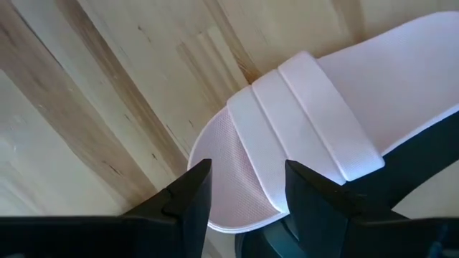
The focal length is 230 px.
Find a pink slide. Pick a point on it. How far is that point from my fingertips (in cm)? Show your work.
Where the fingertips would meet: at (252, 171), depth ≈ 11.0 cm
Pink slide: at (315, 122), depth ≈ 14.4 cm
Forward = object depth - fingertip depth = 14.4 - 11.0 = 3.4 cm
Right of the fingertips ≈ 4.2 cm
Down from the fingertips ≈ -2.4 cm
Distance = √(forward² + right² + down²) = √(3.4² + 4.2² + (-2.4)²) = 5.9 cm
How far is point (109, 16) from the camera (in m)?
0.189
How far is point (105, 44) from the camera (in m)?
0.195
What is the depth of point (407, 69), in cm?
17.1
